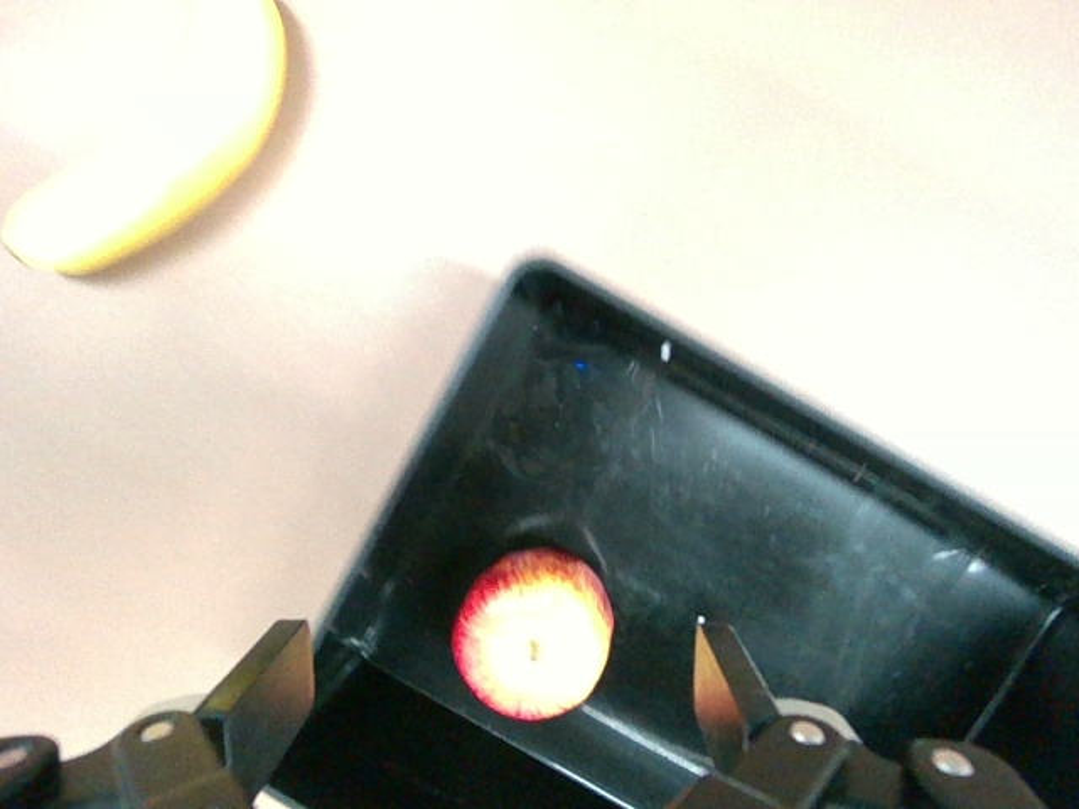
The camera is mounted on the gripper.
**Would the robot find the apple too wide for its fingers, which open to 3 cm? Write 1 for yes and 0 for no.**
1

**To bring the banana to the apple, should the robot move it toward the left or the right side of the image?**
right

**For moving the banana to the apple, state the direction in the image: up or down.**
down

